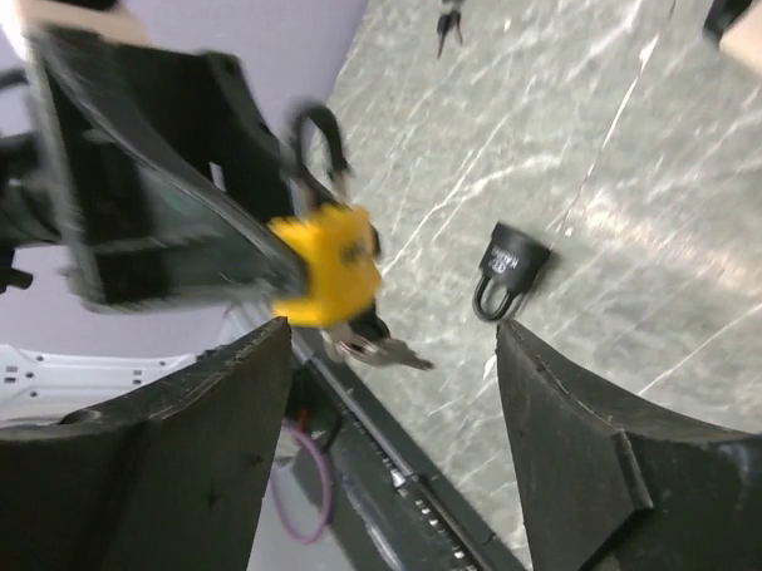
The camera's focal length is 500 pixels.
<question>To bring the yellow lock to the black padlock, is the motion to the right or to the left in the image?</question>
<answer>right</answer>
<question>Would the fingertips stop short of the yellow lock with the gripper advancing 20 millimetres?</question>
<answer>yes</answer>
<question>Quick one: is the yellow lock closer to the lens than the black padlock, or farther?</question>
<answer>closer</answer>
